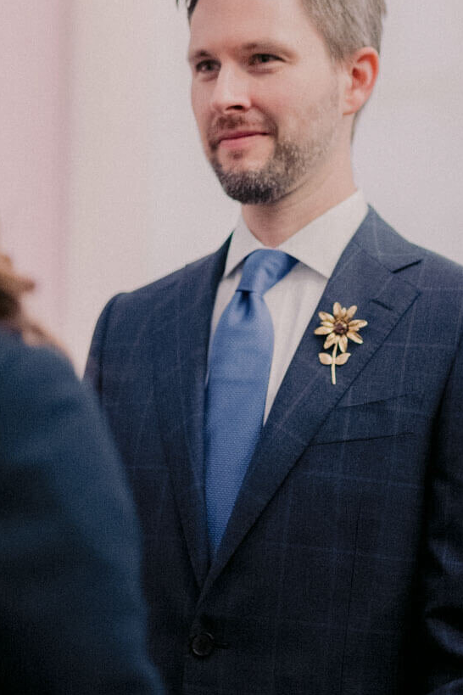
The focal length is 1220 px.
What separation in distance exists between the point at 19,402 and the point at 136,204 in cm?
272

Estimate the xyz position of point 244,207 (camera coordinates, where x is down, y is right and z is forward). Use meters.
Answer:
(-0.20, 0.02, 1.70)

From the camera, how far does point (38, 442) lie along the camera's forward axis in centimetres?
65

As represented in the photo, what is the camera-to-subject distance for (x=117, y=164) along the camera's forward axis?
3.37 metres

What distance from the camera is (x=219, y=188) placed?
10.5 feet

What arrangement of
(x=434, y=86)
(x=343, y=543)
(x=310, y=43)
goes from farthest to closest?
(x=434, y=86)
(x=310, y=43)
(x=343, y=543)

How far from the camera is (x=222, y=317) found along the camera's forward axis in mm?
1595

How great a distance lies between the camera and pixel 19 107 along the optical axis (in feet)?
11.0

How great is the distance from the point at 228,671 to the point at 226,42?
86 centimetres

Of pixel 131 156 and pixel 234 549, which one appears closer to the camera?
pixel 234 549

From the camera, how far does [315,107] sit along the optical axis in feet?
5.47

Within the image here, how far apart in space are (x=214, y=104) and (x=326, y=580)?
68 centimetres

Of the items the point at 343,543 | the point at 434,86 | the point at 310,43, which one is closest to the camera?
the point at 343,543

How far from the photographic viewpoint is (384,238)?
1600mm

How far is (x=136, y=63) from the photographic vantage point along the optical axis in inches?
133

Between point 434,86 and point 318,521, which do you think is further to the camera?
point 434,86

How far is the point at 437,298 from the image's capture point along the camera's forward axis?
1.50 metres

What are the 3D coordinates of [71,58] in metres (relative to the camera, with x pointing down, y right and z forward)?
(-0.83, -0.46, 3.47)

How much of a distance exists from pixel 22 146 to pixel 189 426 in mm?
2048

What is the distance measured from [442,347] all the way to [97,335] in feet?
1.76

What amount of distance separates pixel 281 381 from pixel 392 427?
0.15 metres

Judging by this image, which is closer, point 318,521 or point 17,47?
point 318,521

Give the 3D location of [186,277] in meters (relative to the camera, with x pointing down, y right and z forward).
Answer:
(-0.10, -0.06, 1.71)
